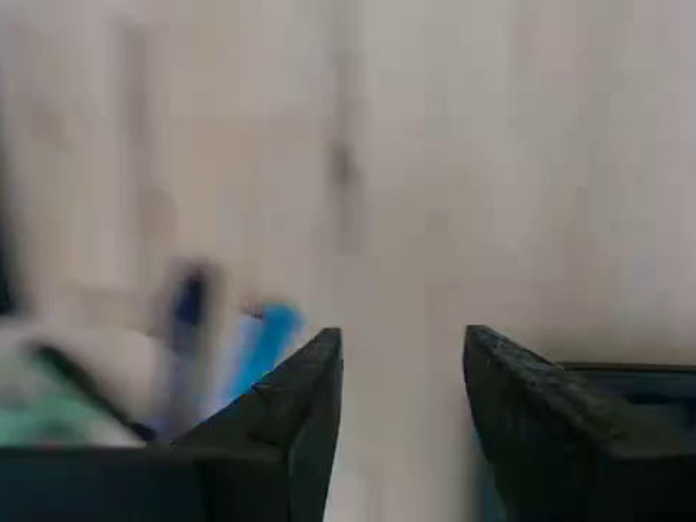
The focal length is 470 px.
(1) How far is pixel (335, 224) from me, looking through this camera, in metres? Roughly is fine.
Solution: The depth of pixel (335, 224) is 0.30 metres.
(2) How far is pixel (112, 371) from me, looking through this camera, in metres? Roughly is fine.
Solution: The depth of pixel (112, 371) is 0.31 metres.
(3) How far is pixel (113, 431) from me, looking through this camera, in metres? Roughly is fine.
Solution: The depth of pixel (113, 431) is 0.31 metres.
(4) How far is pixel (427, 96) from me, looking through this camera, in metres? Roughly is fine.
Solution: The depth of pixel (427, 96) is 0.28 metres.
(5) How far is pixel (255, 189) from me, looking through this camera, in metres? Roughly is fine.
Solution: The depth of pixel (255, 189) is 0.30 metres.
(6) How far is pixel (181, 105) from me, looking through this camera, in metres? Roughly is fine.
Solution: The depth of pixel (181, 105) is 0.29 metres.
